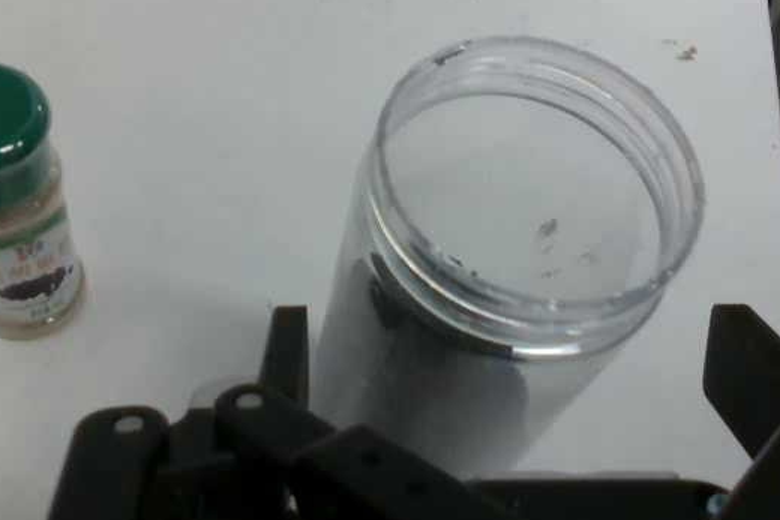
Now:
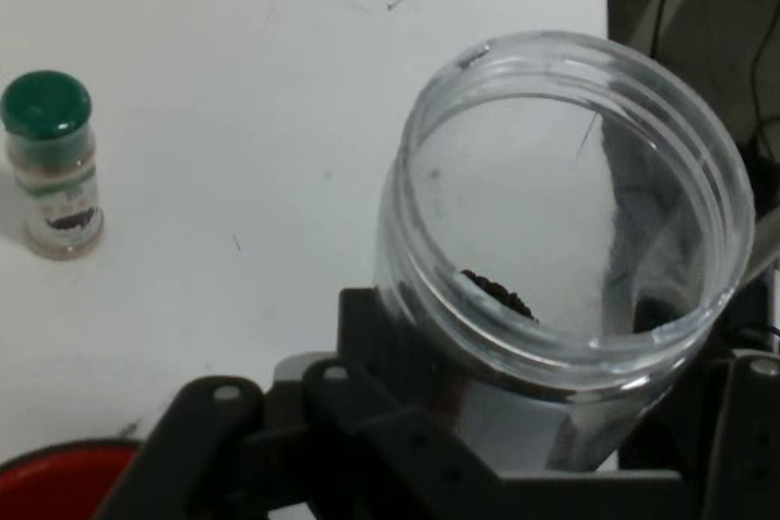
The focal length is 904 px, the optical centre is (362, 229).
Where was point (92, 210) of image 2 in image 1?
[62, 271]
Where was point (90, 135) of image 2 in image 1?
[53, 159]
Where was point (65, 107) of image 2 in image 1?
[7, 119]
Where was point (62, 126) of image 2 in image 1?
[3, 150]
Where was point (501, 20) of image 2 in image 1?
[629, 2]
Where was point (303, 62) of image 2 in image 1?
[367, 58]
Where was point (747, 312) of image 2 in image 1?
out of view
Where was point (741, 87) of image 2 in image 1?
out of view
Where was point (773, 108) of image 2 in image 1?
out of view
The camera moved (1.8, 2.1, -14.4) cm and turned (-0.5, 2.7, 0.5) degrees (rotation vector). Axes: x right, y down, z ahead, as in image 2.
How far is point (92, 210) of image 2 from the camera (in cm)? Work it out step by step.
Same point in image 1: (62, 271)
Lens distortion: small
With the camera's turn undone = (62, 271) rotated by (0.5, -2.7, -0.5) degrees = (14, 267)
Shift in x = 14 − 92 = -78 px
Pixels from centre = 14 − 362 = -348 px
Depth = (focal length × move right − pixels from centre × move ahead) ÷ shift = (904 × 1.8 − (-348) × (-14.4)) ÷ (-78) = (1627.2 − 5011.2) ÷ (-78) = -3384 ÷ (-78) = 43.4 cm
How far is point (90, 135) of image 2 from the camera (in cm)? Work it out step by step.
Same point in image 1: (53, 159)
Lens distortion: small
With the camera's turn undone = (53, 159) rotated by (0.5, -2.7, -0.5) degrees = (4, 153)
Shift in x = 4 − 90 = -86 px
Pixels from centre = 4 − 362 = -358 px
Depth = (focal length × move right − pixels from centre × move ahead) ÷ shift = (904 × 1.8 − (-358) × (-14.4)) ÷ (-86) = (1627.2 − 5155.2) ÷ (-86) = -3528 ÷ (-86) = 41.0 cm
